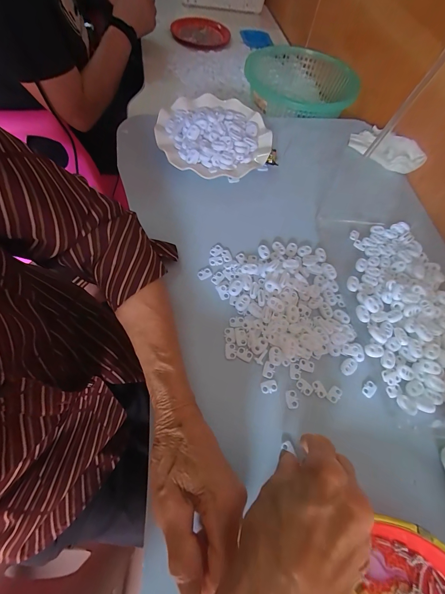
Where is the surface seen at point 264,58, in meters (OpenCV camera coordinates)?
(0.103, -0.575, 0.631)

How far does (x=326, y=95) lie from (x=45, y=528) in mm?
957

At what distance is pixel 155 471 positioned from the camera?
19.8 cm

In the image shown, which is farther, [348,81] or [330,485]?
[348,81]

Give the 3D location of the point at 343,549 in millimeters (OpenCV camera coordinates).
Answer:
(71, 147, 154)

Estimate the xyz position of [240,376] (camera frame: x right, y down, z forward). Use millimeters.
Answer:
(20, 88, 290)

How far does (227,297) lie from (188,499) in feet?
0.67

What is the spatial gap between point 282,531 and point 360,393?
0.619 ft

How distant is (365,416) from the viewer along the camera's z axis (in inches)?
11.26

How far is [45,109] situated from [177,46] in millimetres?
441

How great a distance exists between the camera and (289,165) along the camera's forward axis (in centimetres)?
44.5

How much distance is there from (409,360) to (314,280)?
5.70 inches

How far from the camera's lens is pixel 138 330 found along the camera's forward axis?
266mm

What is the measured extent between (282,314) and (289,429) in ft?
0.41

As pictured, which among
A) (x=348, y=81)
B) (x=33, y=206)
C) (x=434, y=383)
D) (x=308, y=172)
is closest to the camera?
(x=33, y=206)

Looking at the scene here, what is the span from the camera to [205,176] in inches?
15.35

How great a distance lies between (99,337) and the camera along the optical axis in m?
0.39

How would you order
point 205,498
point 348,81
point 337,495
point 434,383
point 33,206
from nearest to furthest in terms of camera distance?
point 337,495
point 205,498
point 33,206
point 434,383
point 348,81

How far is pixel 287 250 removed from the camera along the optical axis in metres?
0.37

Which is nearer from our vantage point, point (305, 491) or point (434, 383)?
point (305, 491)

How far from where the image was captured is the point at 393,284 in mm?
339

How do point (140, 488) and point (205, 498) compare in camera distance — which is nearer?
point (205, 498)

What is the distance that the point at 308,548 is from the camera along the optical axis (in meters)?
0.15
